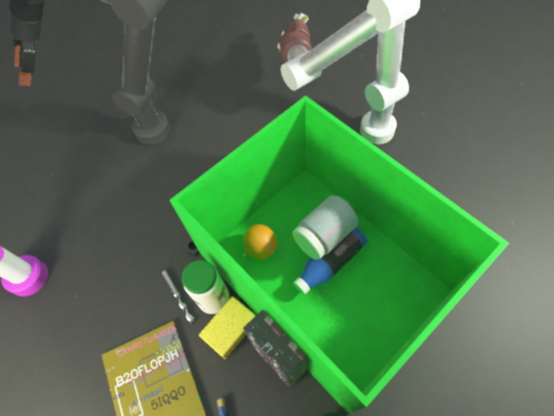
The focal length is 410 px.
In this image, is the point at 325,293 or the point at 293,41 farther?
the point at 293,41

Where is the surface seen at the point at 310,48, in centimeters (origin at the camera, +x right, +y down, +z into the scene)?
(7.4, -35.1, 91.0)

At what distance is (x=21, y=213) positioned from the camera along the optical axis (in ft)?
2.973

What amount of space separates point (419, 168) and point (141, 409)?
719 mm

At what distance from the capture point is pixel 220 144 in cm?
96.5

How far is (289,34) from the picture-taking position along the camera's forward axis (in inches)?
36.14

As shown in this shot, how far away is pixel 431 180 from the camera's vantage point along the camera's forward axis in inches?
34.81

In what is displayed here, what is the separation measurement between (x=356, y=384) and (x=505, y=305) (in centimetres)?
31.1

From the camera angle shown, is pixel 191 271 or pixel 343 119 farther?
pixel 343 119

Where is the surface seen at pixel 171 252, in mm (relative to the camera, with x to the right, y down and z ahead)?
(-215, 91, 840)

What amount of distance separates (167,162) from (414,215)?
559mm

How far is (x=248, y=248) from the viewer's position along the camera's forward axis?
2.544ft

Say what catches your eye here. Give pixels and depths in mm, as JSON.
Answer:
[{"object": "box", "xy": [276, 347], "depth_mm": 583}, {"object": "jar", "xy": [325, 227], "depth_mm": 713}, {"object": "bottle", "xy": [331, 262], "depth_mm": 751}]

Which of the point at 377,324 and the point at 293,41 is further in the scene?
the point at 293,41

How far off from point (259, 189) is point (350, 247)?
21.0cm

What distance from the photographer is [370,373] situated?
0.705 meters

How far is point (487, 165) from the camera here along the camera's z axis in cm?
89.3

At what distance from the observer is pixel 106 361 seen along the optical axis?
0.735 meters
